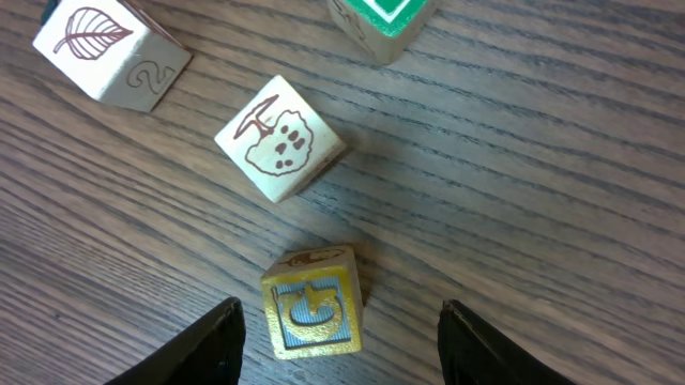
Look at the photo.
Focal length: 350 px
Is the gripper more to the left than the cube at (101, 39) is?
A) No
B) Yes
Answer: A
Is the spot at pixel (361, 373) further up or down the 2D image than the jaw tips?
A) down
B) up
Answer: A
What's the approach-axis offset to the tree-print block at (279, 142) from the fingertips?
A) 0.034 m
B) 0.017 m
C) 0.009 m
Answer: A
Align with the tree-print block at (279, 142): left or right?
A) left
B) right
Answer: A
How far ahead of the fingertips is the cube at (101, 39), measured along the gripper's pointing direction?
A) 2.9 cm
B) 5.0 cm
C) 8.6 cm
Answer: B
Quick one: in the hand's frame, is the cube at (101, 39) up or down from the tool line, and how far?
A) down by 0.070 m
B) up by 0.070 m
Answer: B
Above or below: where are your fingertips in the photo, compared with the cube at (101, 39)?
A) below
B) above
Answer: A
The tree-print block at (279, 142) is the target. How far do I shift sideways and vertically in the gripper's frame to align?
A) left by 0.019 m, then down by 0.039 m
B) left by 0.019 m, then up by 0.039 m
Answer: B
